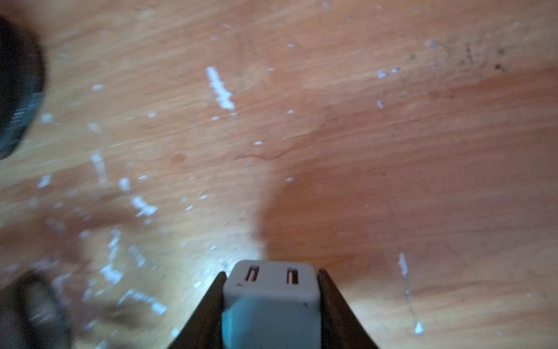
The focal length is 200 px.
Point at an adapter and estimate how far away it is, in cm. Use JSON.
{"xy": [272, 318], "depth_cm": 7.1}
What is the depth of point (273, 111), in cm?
11.5
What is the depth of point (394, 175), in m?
0.104
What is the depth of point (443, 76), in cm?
9.8
